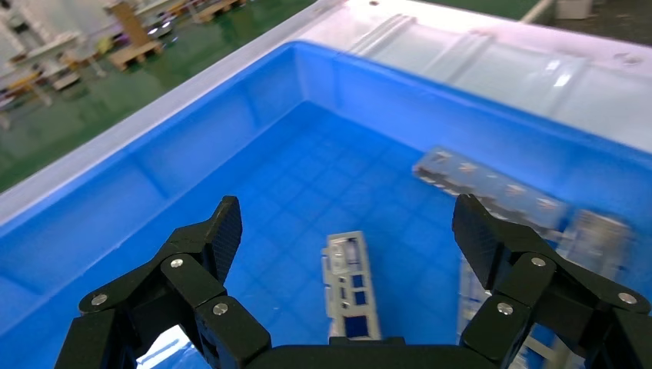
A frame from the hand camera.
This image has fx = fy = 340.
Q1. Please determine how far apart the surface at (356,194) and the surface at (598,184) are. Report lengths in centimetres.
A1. 18.4 centimetres.

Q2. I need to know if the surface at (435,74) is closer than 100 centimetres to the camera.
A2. Yes.

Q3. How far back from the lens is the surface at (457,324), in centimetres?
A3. 23.1 centimetres.

